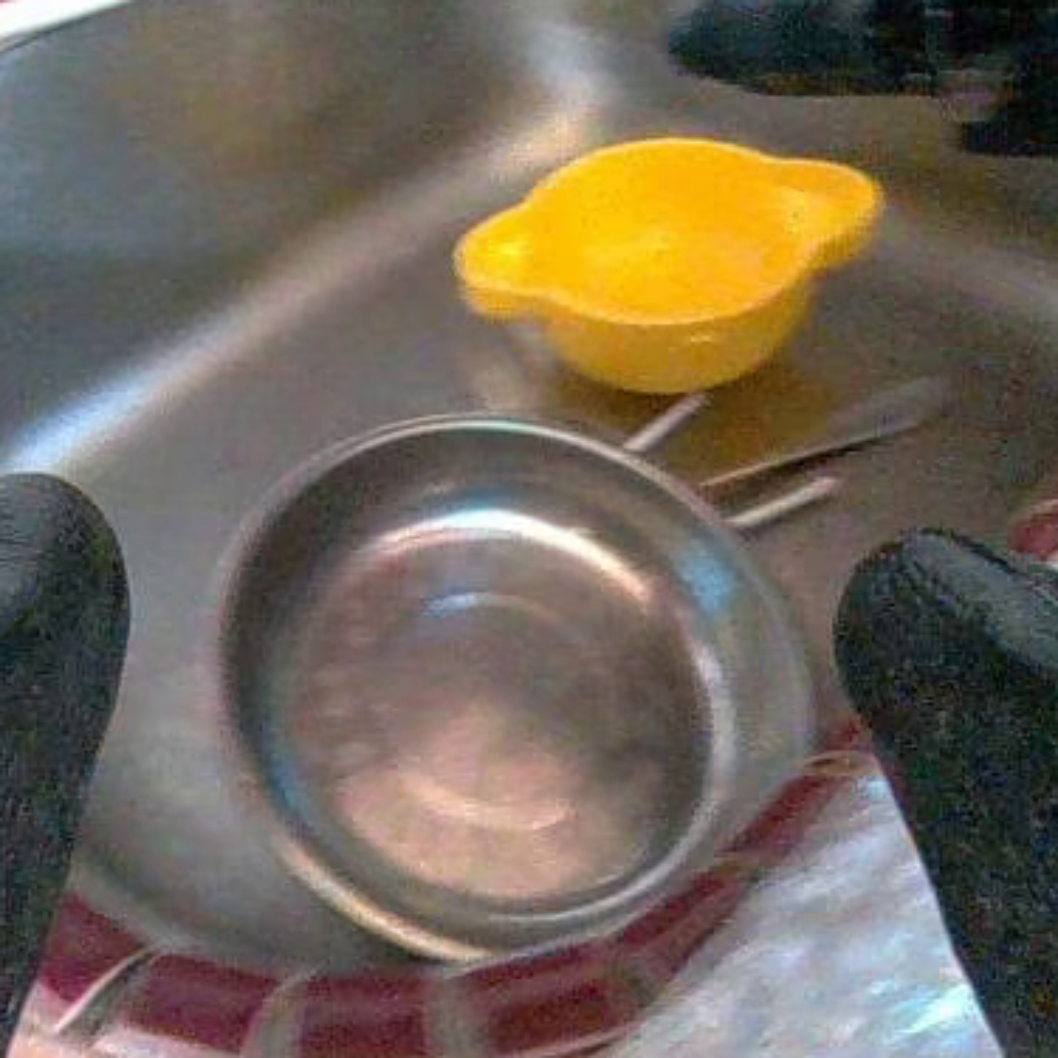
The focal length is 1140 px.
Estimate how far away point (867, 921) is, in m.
0.12
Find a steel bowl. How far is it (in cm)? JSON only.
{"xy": [495, 675], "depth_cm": 35.2}
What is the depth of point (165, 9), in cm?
37.8
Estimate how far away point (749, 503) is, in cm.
38.2
